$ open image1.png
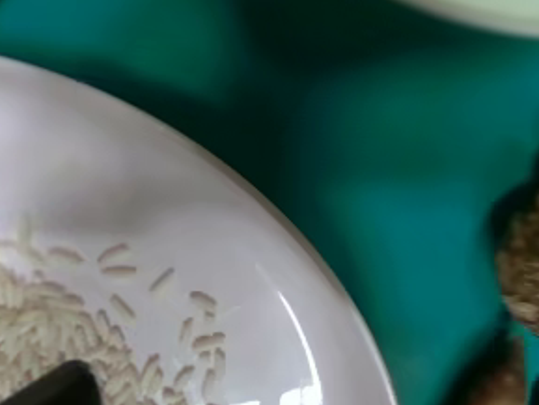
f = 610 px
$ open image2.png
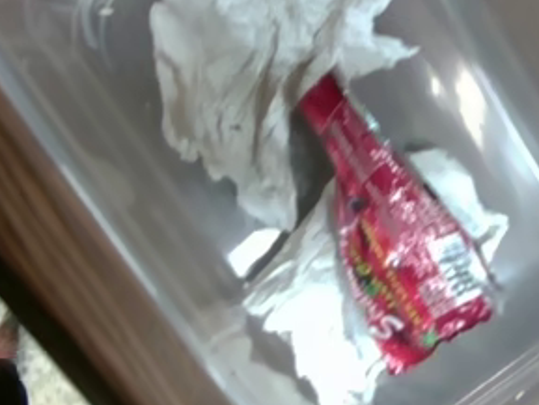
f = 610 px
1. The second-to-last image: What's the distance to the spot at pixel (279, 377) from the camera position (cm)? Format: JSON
{"estimate_cm": 13.1}
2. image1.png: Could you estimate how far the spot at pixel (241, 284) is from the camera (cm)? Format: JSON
{"estimate_cm": 12.4}
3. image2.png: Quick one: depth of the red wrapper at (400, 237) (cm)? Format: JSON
{"estimate_cm": 27.1}
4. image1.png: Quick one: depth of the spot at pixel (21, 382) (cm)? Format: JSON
{"estimate_cm": 13.4}
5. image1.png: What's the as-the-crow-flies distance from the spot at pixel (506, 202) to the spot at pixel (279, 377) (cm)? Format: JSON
{"estimate_cm": 6.2}
